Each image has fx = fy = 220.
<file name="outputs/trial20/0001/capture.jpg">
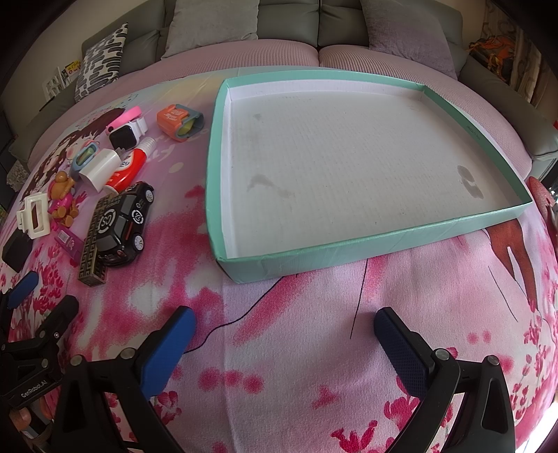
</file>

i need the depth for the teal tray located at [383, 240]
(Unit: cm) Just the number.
9.0
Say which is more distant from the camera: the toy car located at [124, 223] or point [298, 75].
point [298, 75]
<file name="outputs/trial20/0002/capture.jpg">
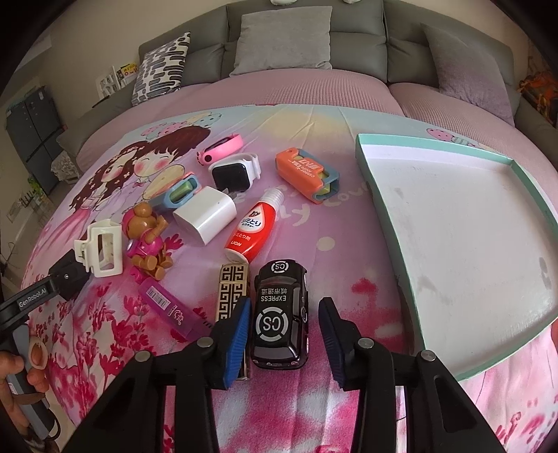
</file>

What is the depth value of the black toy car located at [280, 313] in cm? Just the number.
10.9
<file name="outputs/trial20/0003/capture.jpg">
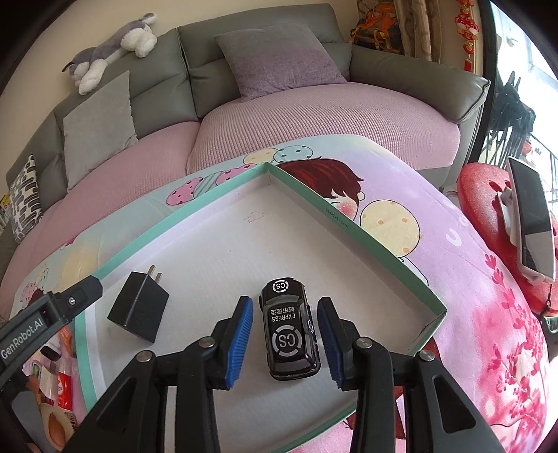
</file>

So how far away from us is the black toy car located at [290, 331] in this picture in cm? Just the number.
11.9
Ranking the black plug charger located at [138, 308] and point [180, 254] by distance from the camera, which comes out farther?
point [180, 254]
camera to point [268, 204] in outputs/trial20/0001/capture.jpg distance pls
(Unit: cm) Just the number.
13.4
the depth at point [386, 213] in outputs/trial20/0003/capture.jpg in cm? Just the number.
19.1
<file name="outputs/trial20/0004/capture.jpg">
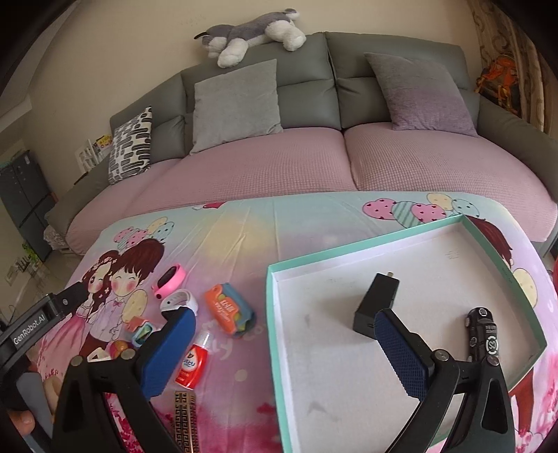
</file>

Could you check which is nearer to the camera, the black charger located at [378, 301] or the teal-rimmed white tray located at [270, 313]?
black charger
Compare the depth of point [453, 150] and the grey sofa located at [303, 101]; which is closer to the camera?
point [453, 150]
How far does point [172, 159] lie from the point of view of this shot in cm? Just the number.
98.9
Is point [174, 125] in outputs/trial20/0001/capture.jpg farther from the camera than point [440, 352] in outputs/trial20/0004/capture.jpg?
yes
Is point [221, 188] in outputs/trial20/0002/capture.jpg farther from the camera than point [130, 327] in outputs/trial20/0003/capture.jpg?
yes
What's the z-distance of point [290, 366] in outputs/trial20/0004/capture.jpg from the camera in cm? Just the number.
18.6
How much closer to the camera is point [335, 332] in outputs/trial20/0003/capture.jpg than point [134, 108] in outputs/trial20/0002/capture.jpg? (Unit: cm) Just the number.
70.2
